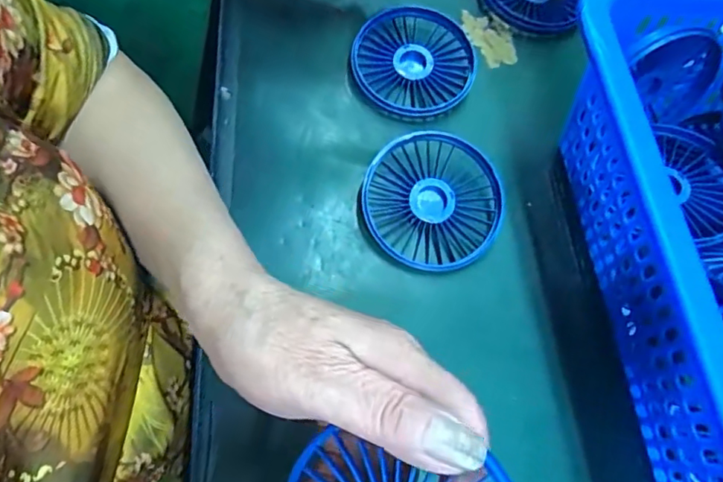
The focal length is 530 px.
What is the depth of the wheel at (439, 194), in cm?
34.4
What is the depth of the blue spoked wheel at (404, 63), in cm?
39.4
